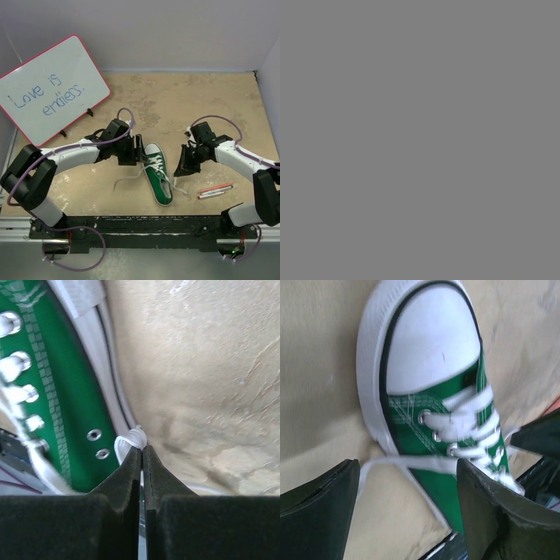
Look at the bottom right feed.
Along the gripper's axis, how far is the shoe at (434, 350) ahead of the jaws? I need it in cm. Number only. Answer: 4.1
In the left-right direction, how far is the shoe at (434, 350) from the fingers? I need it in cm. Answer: right 1.6
